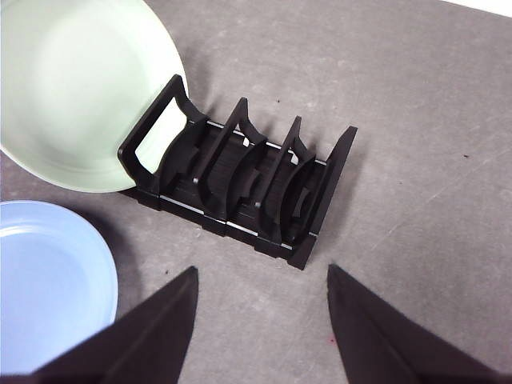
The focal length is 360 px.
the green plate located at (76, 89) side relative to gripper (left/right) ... Left.
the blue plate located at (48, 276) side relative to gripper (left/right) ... Left.
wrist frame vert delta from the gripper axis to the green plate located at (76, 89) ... Up by 0.039 m.
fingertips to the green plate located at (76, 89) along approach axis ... 0.237 m.
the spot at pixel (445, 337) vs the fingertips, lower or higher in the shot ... Lower.
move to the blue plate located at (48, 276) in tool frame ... Left by 0.187 m, then down by 0.111 m, then forward by 0.163 m.
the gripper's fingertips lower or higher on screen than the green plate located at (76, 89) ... Lower.
